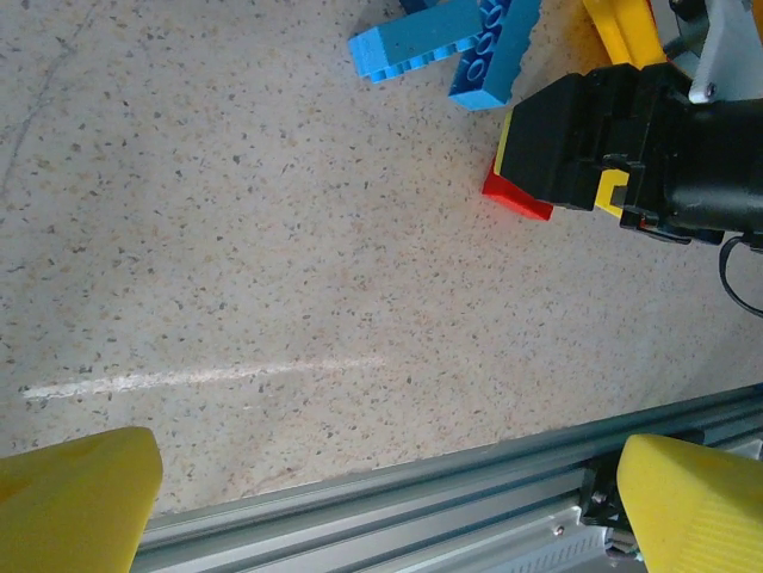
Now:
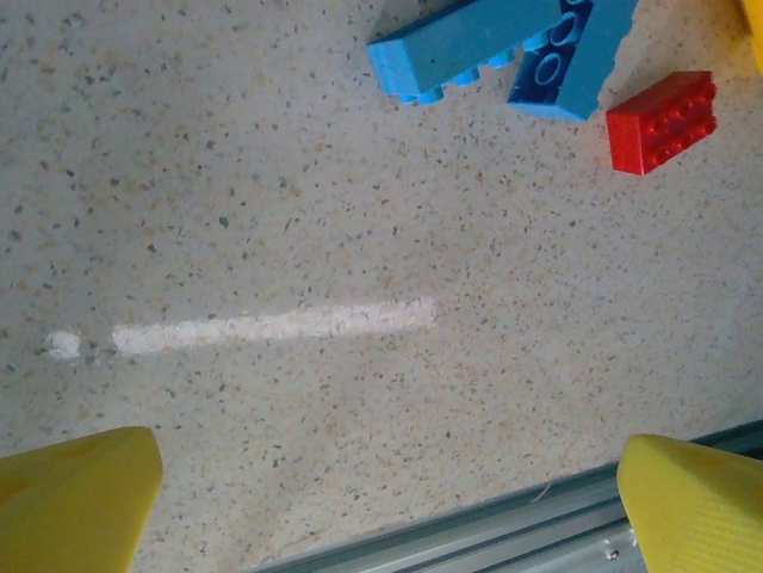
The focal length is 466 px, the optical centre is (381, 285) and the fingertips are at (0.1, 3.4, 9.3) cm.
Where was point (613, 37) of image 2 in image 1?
[517, 48]
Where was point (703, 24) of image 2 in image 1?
[581, 61]
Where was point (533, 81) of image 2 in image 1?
[466, 79]
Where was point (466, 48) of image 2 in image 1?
[420, 39]
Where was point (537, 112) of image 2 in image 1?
[469, 101]
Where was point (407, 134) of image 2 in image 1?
[375, 110]
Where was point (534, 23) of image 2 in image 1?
[465, 29]
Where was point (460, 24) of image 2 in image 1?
[416, 22]
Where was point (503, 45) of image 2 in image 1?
[444, 42]
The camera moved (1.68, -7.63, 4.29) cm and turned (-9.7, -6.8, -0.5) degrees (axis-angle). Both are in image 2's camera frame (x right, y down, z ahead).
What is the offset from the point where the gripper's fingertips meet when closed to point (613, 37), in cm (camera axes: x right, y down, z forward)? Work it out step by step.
In image 1: (517, 48)
Lens distortion: small
With the camera's turn undone = (517, 48) rotated by (9.7, 6.8, 0.5) degrees = (602, -75)
Parallax in y = -75 - 37 = -112 px
Pixels from centre = -75 - 285 = -360 px
Depth = (focal length · move down - pixels from centre · move ahead) / parallax = (466 · (-7.63) - (-360) · 4.29) / (-112) = (-3555.58 - (-1544.4)) / (-112) = -2011.18 / (-112) = 18.0 cm
Right of the camera ≈ 9.1 cm
Down from the camera ≈ -9.7 cm
From the fingertips = (right, down, depth) - fingertips = (9.1, -9.7, 18.0) - (0.1, 3.4, 9.3) = (9.0, -13.1, 8.7) cm
If I closed now, would that point be between the fingertips? no
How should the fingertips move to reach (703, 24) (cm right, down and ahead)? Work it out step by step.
In image 1: (581, 61)
Lens distortion: small
With the camera's turn undone = (581, 61) rotated by (9.7, 6.8, 0.5) degrees = (680, -63)
Parallax in y = -63 - 24 = -87 px
Pixels from centre = -63 - 285 = -348 px
Depth = (focal length · move down - pixels from centre · move ahead) / parallax = (466 · (-7.63) - (-348) · 4.29) / (-87) = (-3555.58 - (-1492.92)) / (-87) = -2062.66 / (-87) = 23.7 cm
Right of the camera ≈ 16.6 cm
Down from the camera ≈ -13.4 cm
From the fingertips = (right, down, depth) - fingertips = (16.6, -13.4, 23.7) - (0.1, 3.4, 9.3) = (16.5, -16.8, 14.4) cm
If I closed now, would that point be between the fingertips? no
